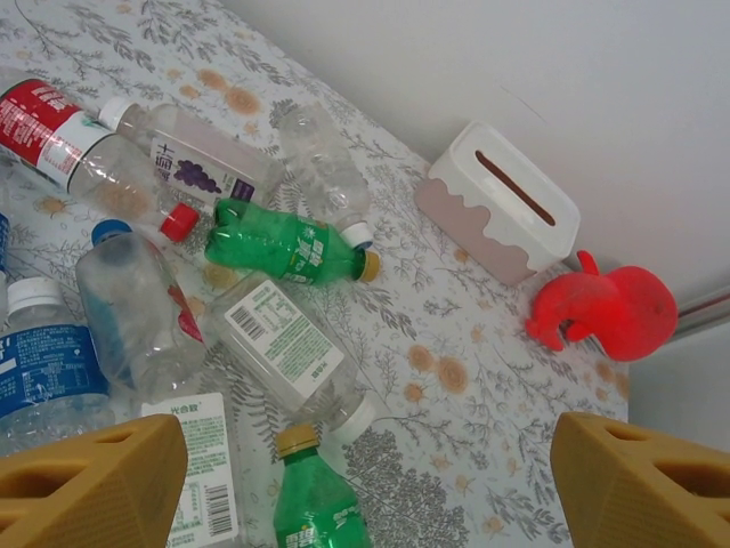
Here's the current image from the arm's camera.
Sweeping your eyes across the image from right to left, which do you reach first, the red-labelled bottle seen at (x=34, y=120) or the green bottle seen at (x=286, y=244)? -> the green bottle
Suppose the red-labelled bottle seen at (x=34, y=120) gets flicked horizontally so it crosses the whole picture before leaving. Does it go right or left? -> right
Which has less clearance from the photo's top edge, the green bottle seen at (x=286, y=244) or the red-labelled bottle seen at (x=34, y=120)? -> the red-labelled bottle
